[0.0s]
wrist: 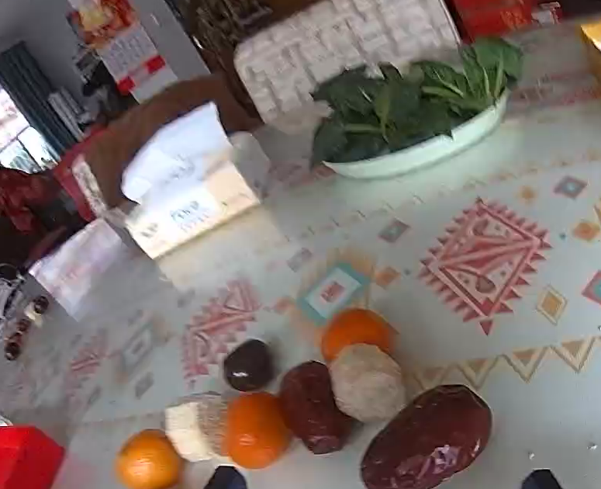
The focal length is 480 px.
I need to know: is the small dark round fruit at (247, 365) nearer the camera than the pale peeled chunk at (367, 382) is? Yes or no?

No.

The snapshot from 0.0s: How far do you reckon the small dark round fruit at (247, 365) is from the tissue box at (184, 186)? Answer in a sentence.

It's about 26.0 cm.

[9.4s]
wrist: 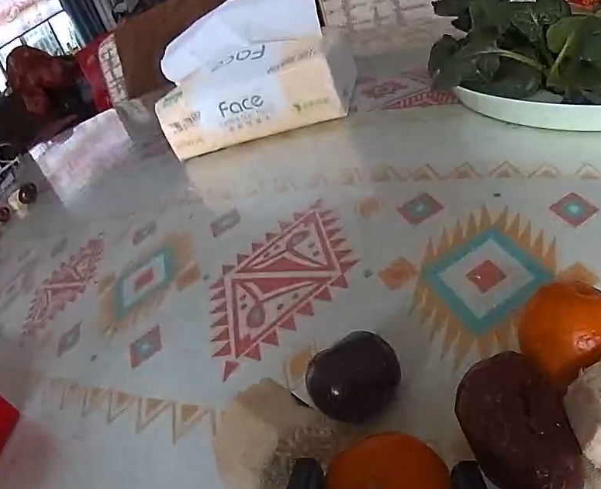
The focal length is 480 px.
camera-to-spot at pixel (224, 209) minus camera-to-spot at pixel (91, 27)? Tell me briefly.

Around -564.2 cm, I think.

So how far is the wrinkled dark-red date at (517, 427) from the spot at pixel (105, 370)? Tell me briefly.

Straight line: 19.0 cm.

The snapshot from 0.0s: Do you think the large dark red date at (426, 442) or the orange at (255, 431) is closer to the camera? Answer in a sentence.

The large dark red date is the nearer one.

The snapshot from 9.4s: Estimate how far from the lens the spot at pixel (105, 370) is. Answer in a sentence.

The depth is 21.5 cm.

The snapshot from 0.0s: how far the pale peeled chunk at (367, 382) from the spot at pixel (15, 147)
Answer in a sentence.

The distance is about 713.2 cm.

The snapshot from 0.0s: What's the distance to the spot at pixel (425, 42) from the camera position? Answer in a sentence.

The camera is 81.6 cm from the spot at pixel (425, 42).

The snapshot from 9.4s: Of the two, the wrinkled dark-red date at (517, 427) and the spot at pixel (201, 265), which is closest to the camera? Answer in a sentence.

The wrinkled dark-red date at (517, 427) is closer to the camera.

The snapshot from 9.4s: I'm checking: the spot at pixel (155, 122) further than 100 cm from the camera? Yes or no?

No.

